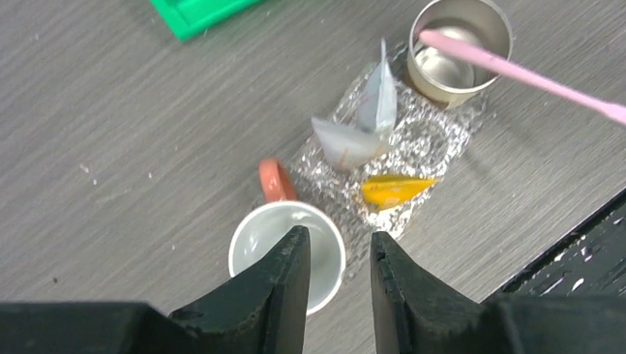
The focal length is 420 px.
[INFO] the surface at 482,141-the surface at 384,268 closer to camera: the surface at 384,268
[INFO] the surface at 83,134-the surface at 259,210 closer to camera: the surface at 259,210
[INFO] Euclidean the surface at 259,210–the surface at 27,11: 0.352m
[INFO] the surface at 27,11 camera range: 0.447m
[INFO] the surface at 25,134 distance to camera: 0.436m
